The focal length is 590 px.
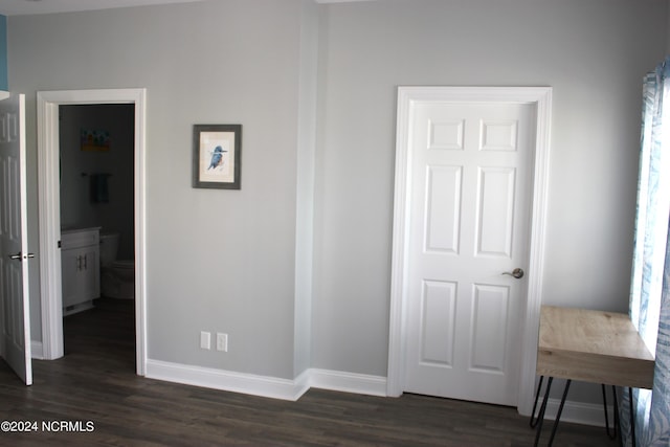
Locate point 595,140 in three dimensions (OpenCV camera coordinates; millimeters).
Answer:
(1580, -502, 3582)

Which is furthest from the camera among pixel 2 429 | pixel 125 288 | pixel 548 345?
pixel 125 288

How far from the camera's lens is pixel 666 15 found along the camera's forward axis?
3.39 m

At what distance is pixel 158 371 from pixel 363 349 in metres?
1.50

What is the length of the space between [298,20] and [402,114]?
897 mm

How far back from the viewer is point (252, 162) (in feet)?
12.9

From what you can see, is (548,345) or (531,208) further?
(531,208)

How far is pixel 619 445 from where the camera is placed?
3090mm

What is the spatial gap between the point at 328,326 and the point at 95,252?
3.35 metres

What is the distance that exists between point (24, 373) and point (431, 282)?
9.42ft

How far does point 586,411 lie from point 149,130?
3.46 m

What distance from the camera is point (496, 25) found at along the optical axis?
369cm

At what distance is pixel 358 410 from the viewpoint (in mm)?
3805

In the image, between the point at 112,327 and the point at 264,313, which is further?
the point at 112,327

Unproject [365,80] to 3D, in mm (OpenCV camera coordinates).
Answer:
(207, -963, 3959)

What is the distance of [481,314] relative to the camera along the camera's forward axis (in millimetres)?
3912

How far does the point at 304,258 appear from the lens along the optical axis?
402cm

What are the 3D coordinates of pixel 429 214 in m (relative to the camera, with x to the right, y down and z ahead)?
(0.64, -0.06, 3.97)

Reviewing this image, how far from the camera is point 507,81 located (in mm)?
3697

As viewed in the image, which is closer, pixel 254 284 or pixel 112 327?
pixel 254 284

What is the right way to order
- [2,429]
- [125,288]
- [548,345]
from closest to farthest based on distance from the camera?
1. [548,345]
2. [2,429]
3. [125,288]

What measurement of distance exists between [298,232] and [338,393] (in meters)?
1.17

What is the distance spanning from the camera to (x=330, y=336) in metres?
4.17
